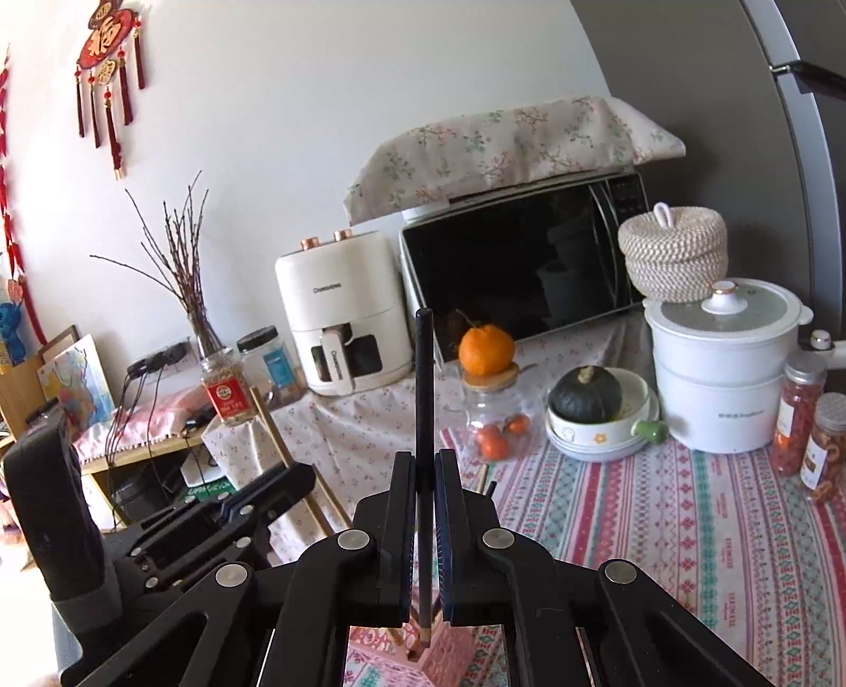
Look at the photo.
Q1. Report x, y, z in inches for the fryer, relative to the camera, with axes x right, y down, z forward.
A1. (-5.8, -3.1, 27.7)

